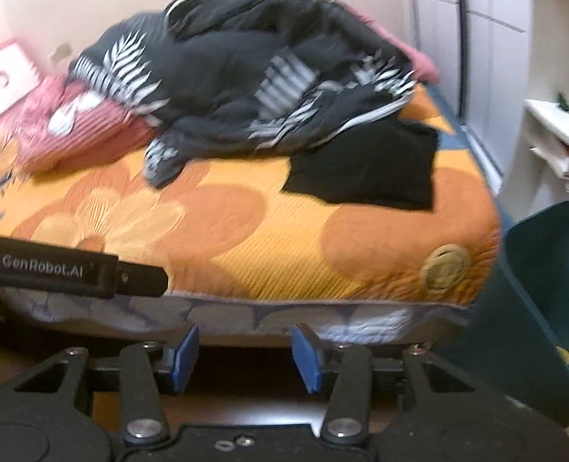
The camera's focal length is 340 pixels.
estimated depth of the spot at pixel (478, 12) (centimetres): 78.4
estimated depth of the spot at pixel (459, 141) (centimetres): 53.4
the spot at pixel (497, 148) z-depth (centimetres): 90.7
